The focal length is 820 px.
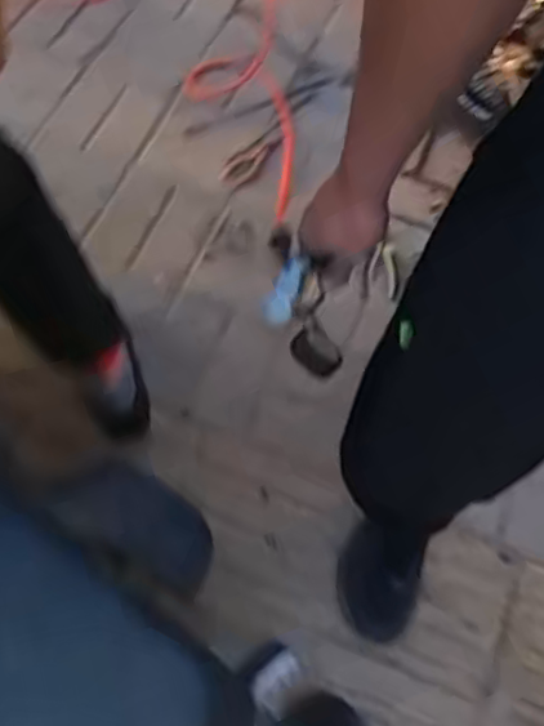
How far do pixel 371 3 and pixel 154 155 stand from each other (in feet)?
3.17

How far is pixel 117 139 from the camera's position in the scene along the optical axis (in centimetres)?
138.9

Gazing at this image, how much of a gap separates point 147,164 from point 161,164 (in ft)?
0.08

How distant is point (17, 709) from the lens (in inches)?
21.86

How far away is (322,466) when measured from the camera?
3.924 ft

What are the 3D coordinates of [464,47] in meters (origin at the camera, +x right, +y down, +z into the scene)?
(0.116, -0.189, 0.472)

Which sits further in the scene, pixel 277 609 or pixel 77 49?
pixel 77 49

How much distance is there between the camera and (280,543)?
1172 millimetres

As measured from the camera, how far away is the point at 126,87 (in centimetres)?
142.4

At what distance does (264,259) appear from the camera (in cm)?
133.2

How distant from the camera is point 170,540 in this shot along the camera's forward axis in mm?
1014

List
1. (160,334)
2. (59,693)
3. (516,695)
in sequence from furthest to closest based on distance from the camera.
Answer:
(160,334), (516,695), (59,693)

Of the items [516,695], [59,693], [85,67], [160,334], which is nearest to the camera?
[59,693]

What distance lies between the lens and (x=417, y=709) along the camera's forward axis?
1.09 metres

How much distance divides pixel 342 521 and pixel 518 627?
0.26 meters

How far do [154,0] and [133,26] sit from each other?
0.07 m

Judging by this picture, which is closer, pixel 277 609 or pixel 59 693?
pixel 59 693

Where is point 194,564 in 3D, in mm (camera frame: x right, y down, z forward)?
(-92, 232, 1014)

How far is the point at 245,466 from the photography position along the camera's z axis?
3.893 ft

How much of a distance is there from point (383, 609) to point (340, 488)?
17.3cm

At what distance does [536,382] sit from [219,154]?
0.95 meters

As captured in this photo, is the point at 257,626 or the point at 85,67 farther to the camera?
the point at 85,67

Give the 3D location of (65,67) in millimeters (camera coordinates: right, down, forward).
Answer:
(-373, -531, 1429)
